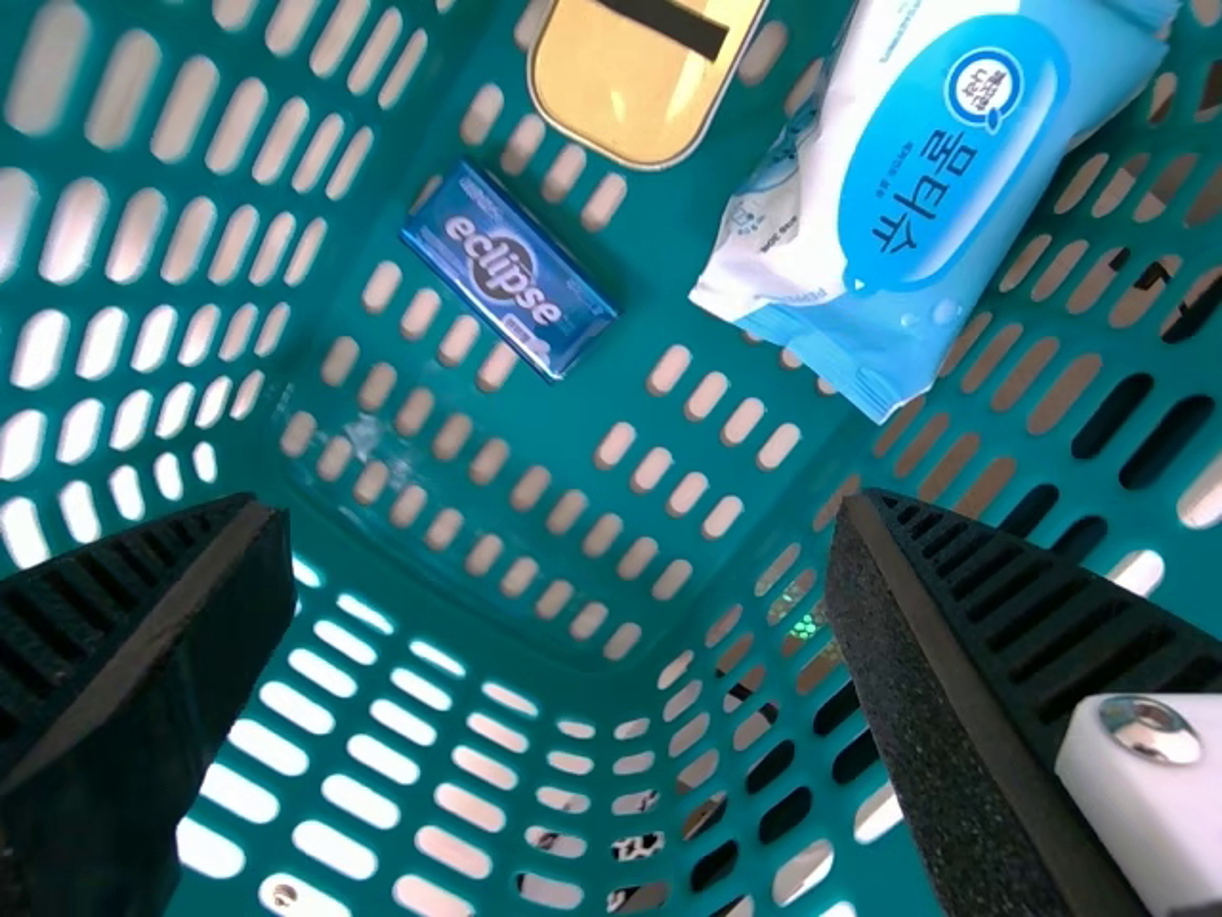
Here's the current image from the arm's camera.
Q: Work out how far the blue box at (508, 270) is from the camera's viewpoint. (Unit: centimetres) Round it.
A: 26
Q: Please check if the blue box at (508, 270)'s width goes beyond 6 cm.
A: no
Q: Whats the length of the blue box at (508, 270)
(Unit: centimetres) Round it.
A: 7
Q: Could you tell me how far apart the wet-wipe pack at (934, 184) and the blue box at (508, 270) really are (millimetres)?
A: 140
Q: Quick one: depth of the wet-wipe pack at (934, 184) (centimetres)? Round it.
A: 22
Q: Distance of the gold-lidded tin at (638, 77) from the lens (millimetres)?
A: 217
